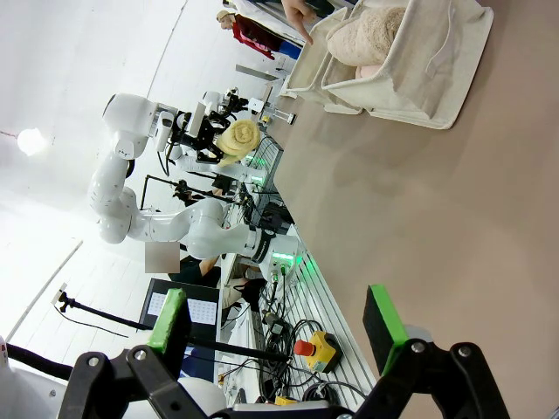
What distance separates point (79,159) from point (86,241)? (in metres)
1.29 meters
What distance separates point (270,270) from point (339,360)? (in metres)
0.51 meters
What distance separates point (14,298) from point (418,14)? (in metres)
3.74 meters
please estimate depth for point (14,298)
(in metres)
2.36 meters
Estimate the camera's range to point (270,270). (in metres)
1.15 meters
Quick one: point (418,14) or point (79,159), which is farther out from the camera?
point (79,159)
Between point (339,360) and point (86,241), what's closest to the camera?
point (339,360)
